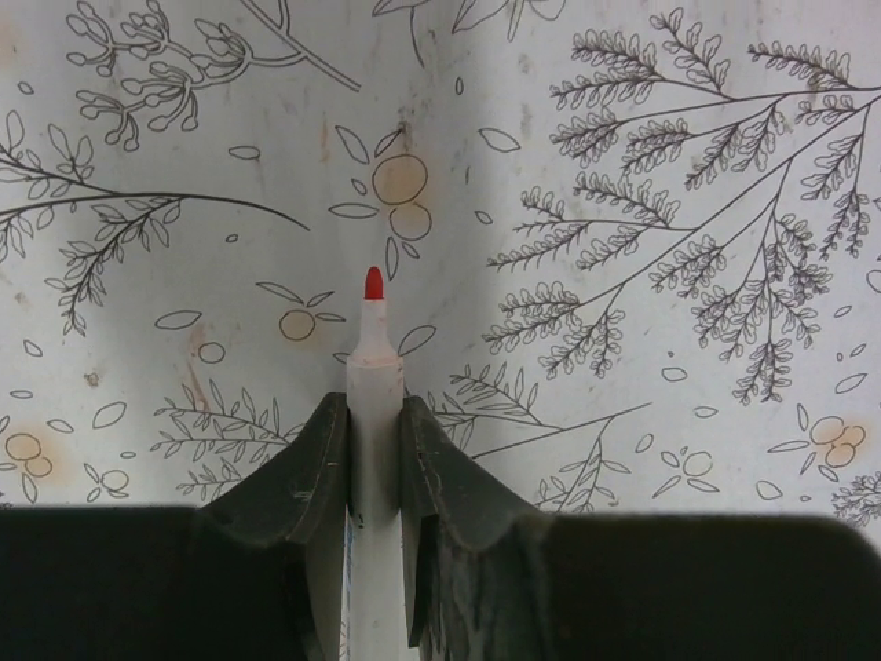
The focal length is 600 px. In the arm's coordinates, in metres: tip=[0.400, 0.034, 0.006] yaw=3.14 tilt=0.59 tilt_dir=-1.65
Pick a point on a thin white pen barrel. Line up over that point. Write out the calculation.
Thin white pen barrel: pixel (373, 368)
Going straight down, the gripper lands at: (375, 410)
Error right in the image ≈ -0.001 m
Error up in the image ≈ 0.014 m
Image right, in the arm's axes = (cos(yaw), sin(yaw)) = (cos(3.14), sin(3.14)) = (-1.000, 0.002)
Image up, in the arm's axes = (-sin(yaw), cos(yaw)) = (-0.002, -1.000)
Move = error right * image right + error up * image up = -0.001 * (-1.000, 0.002) + 0.014 * (-0.002, -1.000) = (0.001, -0.014) m
New position = tip + move = (0.400, 0.034) + (0.001, -0.014) = (0.401, 0.020) m
Length of the move = sqrt(0.001^2 + (-0.014)^2) = 0.014 m
Lined up before the move (within 0.02 m)? 0.014 < 0.02, so yes
